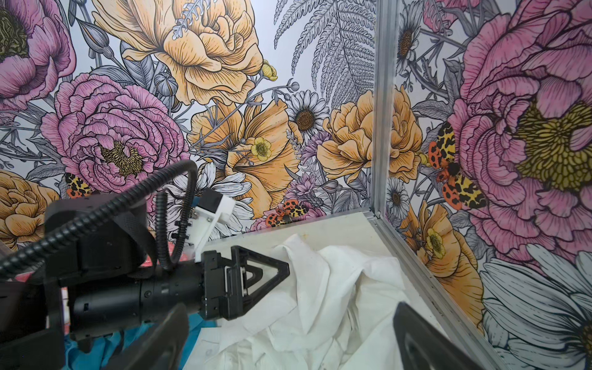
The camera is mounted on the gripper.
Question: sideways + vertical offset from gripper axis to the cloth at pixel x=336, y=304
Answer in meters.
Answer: Shift 0.08 m right and 0.20 m down.

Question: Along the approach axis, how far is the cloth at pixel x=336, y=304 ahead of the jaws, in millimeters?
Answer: About 157 mm along the axis.

